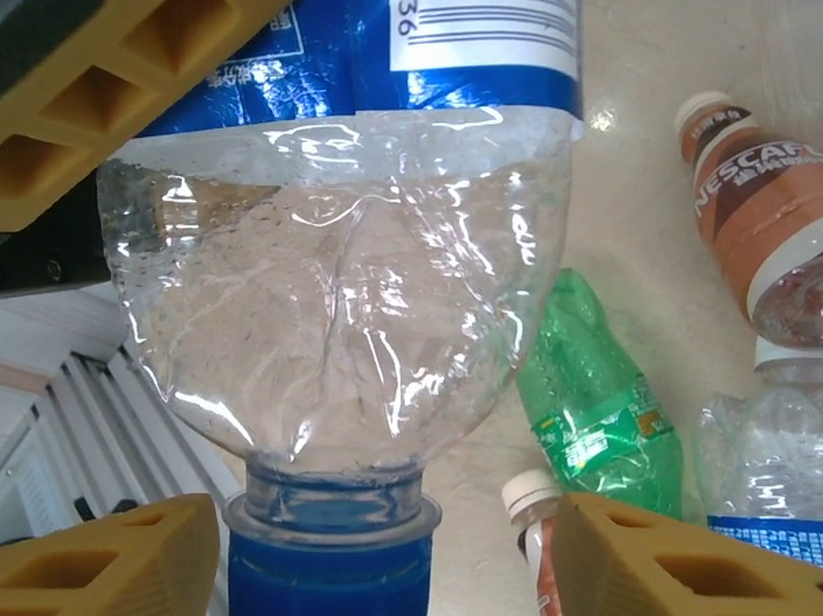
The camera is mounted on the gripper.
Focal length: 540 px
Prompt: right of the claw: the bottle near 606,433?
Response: yes

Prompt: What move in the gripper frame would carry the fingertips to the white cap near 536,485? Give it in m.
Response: right: 0.078 m, down: 0.129 m, forward: 0.145 m

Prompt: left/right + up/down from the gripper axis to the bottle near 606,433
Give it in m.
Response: right: 0.101 m, down: 0.084 m

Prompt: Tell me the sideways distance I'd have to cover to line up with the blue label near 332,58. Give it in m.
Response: left: 0.006 m

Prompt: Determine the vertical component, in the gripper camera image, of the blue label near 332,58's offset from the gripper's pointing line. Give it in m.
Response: up: 0.072 m

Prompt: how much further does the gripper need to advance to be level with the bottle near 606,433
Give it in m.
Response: about 0.132 m

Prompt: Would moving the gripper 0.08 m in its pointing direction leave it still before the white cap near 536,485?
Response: yes

